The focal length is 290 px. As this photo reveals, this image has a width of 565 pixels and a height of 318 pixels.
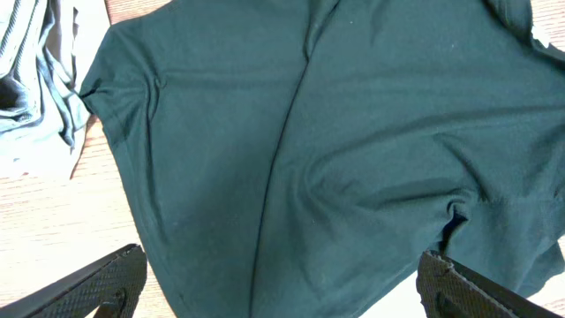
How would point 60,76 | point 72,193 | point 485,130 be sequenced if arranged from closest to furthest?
point 60,76 < point 485,130 < point 72,193

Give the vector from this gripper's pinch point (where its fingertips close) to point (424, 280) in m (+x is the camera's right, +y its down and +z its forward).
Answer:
(0.046, 0.005, -0.004)

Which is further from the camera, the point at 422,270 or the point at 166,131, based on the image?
the point at 166,131

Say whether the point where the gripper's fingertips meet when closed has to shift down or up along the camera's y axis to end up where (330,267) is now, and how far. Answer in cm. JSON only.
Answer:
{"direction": "down", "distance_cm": 9.7}

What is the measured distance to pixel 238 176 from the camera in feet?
1.147

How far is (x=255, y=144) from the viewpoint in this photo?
0.347 meters

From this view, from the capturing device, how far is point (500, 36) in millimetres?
330

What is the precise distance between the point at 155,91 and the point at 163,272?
225 millimetres

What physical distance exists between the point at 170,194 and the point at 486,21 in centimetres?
42.8

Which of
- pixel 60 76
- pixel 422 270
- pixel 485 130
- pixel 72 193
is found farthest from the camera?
pixel 72 193

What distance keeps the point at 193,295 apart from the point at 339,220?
8.06 inches

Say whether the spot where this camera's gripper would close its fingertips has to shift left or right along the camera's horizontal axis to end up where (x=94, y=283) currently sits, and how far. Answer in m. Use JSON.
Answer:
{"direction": "left", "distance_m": 0.046}

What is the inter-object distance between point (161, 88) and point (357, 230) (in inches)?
11.61

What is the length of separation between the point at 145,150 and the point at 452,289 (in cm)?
35.4

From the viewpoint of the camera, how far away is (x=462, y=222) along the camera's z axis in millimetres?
339

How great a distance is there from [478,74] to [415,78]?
0.074 m

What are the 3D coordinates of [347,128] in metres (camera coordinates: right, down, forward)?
(0.076, -0.037, 0.342)

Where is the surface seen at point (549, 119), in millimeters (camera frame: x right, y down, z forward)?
(309, -47, 330)

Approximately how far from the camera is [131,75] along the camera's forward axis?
1.152ft

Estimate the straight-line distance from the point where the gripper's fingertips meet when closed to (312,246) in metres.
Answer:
0.265

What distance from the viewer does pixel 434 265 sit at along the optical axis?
0.086 m

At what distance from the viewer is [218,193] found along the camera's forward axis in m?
0.351

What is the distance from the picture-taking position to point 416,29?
334 millimetres

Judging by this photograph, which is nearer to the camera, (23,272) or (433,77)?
(433,77)

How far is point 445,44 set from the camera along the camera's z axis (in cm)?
33.3

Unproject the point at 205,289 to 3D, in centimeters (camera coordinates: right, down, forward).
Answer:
(-9.8, 16.2, 35.7)

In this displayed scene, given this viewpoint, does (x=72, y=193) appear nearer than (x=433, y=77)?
No
